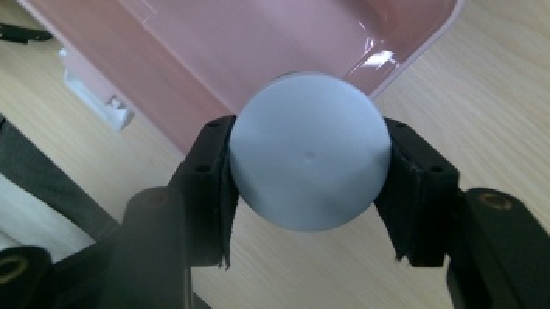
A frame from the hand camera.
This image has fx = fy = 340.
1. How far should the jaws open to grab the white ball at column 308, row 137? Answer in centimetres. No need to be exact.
4 cm or so.
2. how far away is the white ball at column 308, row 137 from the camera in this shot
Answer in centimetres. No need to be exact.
The camera is 9 cm from the white ball at column 308, row 137.
